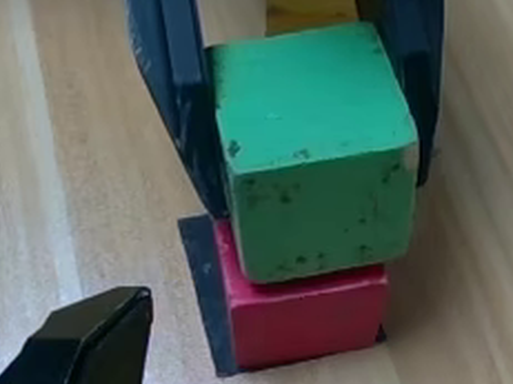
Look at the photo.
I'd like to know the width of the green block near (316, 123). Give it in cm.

The green block near (316, 123) is approximately 4.1 cm in width.

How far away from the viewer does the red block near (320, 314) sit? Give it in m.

The red block near (320, 314) lies at roughly 0.222 m from the camera.

